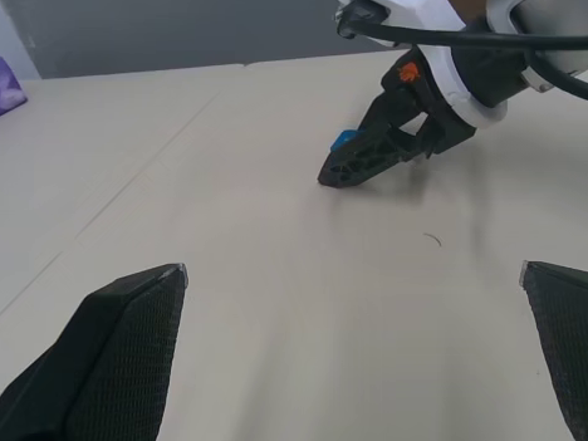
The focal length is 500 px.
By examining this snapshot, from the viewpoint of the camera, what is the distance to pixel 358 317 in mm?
230

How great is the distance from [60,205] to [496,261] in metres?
0.31

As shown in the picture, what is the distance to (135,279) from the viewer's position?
0.289ft

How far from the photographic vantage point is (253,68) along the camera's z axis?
1.890ft

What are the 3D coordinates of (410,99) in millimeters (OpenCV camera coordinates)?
(65, -67, 274)

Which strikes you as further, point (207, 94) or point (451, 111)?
point (207, 94)

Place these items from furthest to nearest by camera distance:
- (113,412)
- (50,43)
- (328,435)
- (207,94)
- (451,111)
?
1. (50,43)
2. (207,94)
3. (451,111)
4. (328,435)
5. (113,412)

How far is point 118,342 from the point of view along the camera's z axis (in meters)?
0.07

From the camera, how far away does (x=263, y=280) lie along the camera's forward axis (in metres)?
0.26

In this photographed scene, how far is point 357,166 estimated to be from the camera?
0.30m

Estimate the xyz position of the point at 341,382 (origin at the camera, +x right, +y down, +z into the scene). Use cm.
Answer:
(2.0, 6.7, 20.3)

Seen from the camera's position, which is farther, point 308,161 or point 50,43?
point 50,43

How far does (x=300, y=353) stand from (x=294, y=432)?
0.124 feet

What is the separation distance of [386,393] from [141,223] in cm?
21.0

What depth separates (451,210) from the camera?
28.0 centimetres

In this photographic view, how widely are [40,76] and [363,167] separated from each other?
0.69m

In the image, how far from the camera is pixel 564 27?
0.21m

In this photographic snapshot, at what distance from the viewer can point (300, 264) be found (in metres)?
0.27

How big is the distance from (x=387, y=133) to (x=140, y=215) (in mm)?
177

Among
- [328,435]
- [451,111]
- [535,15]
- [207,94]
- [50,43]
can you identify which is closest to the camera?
[328,435]

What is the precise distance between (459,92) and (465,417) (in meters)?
0.16

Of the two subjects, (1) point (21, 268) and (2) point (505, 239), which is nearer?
(2) point (505, 239)

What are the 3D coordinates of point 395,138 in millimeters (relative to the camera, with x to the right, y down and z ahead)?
(58, -47, 283)
